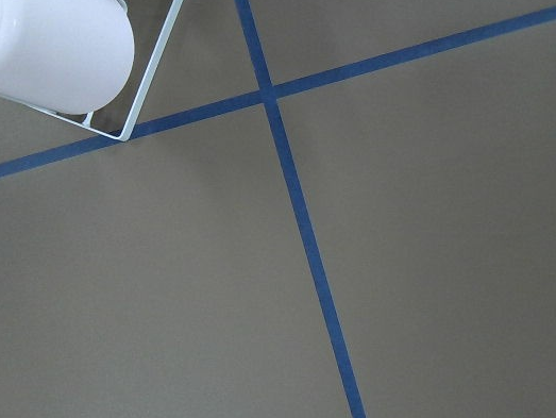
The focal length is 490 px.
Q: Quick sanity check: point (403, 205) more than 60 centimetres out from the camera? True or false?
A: False
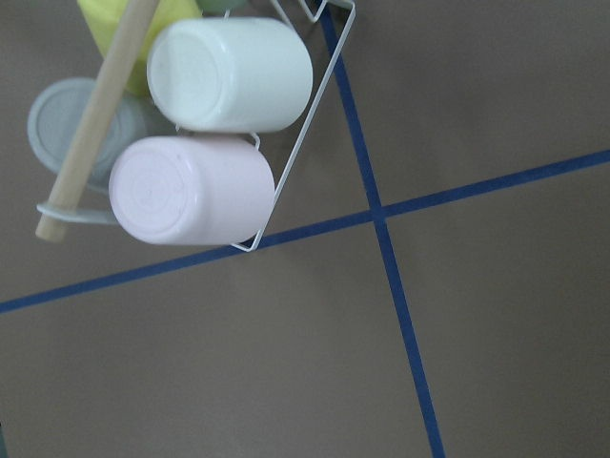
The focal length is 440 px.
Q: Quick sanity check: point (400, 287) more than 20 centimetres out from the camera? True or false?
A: True
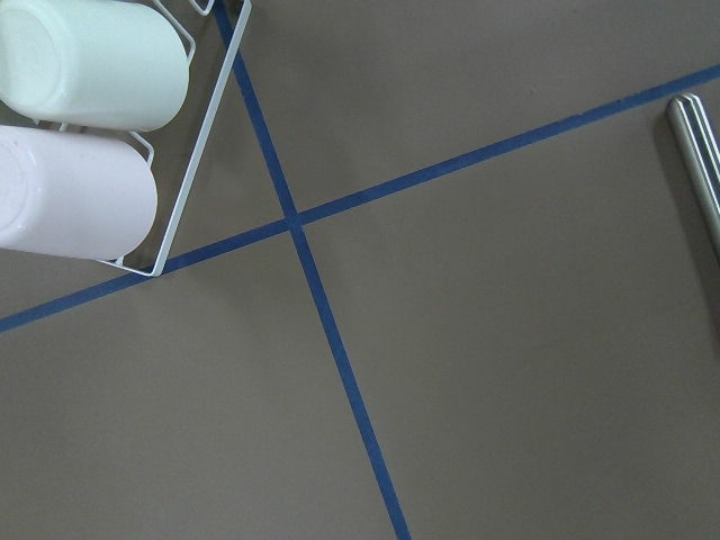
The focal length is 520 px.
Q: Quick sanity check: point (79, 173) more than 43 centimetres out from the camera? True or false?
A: False
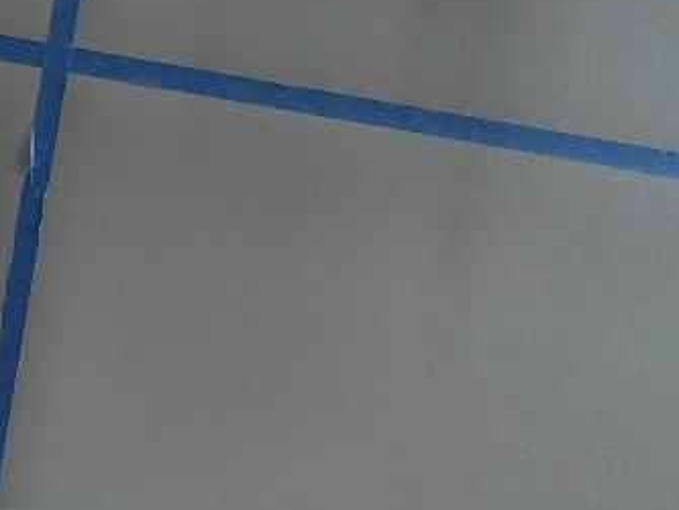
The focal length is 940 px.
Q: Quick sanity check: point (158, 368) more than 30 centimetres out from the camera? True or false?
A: True
